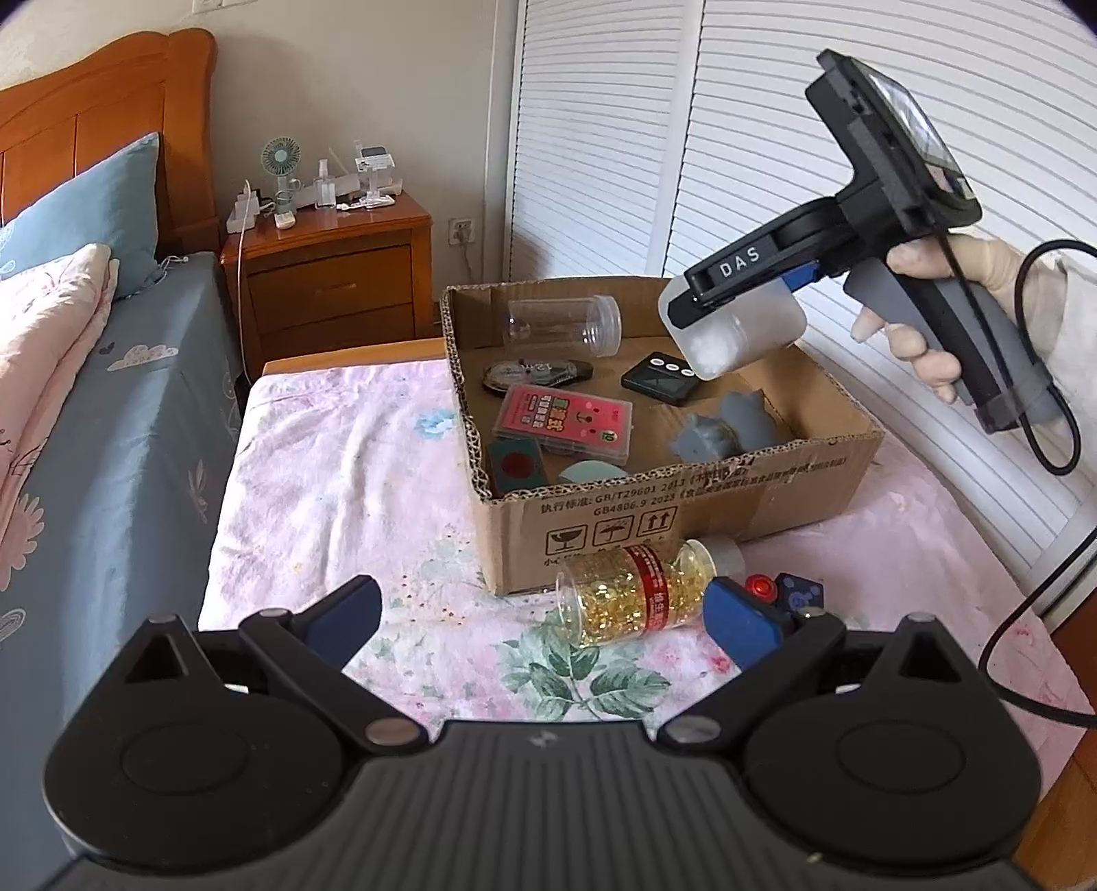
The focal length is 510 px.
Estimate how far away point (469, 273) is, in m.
1.553
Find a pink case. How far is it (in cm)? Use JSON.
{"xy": [569, 422], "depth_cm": 33.1}
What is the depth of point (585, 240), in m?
1.094
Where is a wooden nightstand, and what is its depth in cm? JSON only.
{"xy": [341, 279], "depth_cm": 100.5}
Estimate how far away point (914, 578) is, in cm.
27.8
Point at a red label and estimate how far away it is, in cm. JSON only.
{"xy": [649, 567], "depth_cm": 23.1}
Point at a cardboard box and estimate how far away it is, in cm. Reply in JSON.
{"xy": [805, 480], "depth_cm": 26.8}
